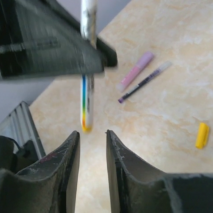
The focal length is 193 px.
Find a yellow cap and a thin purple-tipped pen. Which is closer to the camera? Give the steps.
Yellow cap: pixel (202, 135), depth ≈ 30.6 cm
Thin purple-tipped pen: pixel (144, 81), depth ≈ 43.0 cm
Comparison: 30.6 < 43.0
Closer: yellow cap
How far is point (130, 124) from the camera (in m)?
0.41
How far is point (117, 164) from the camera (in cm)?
8.5
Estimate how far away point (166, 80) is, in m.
0.41
